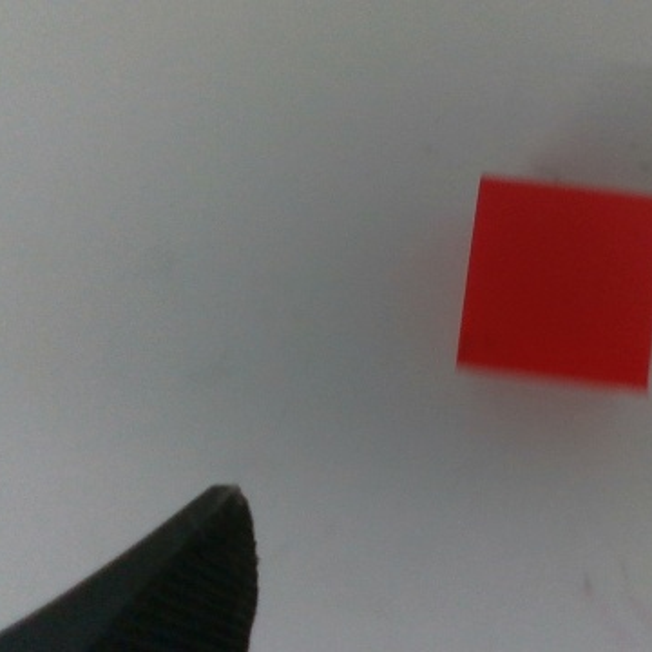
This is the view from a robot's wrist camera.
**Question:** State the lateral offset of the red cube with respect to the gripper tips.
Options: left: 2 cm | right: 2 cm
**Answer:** right: 2 cm

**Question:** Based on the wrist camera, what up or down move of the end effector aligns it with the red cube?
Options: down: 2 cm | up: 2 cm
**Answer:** up: 2 cm

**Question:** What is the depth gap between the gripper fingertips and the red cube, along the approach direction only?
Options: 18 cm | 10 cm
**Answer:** 10 cm

